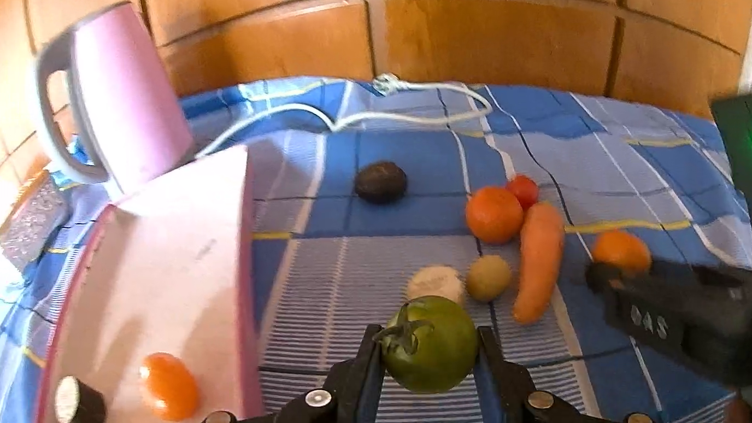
Prompt: Toward the orange fruit at pixel x=495, y=214: must the dark round fruit at pixel x=380, y=182 shift left or right in the frame?
Options: right | left
Response: right

Prompt: In relation to the carrot, is the dark round fruit at pixel x=380, y=182 right or left in the image?
Options: right | left
Response: left

Prompt: Is the orange fruit at pixel x=495, y=214 less than 2 cm wide from edge to edge?
Options: No | Yes
Response: No

Prompt: Given the location of the yellow-green fruit at pixel x=489, y=276, what camera-frame translation (left/right, up/down, forward/back) would bring the orange fruit at pixel x=495, y=214 to it?
Options: 1.0 cm left; 3.8 cm up; 2.9 cm back | 1.0 cm left; 3.8 cm down; 2.9 cm back
Response: 1.0 cm left; 3.8 cm down; 2.9 cm back

Prompt: For grasp planning: is the width of the carrot less than 5.1 cm?
Options: Yes | No
Response: Yes

Prompt: Is the dark round fruit at pixel x=380, y=182 skinnier than 6 cm?
Options: Yes | No
Response: Yes

